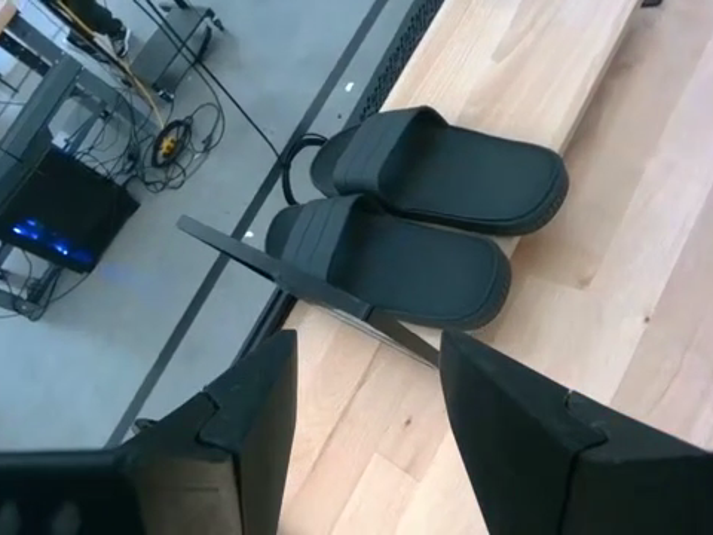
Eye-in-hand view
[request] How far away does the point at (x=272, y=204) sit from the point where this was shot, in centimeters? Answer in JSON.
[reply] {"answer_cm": 184.4}
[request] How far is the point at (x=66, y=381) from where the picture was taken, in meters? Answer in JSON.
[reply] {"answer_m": 2.043}
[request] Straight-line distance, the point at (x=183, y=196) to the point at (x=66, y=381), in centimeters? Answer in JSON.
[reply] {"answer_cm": 97.0}
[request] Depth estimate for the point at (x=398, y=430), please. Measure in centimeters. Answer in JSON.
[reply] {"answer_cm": 41.3}
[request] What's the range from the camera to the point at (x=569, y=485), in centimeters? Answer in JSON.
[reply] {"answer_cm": 6.2}
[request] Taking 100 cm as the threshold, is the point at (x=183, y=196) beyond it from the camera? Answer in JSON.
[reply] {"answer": true}
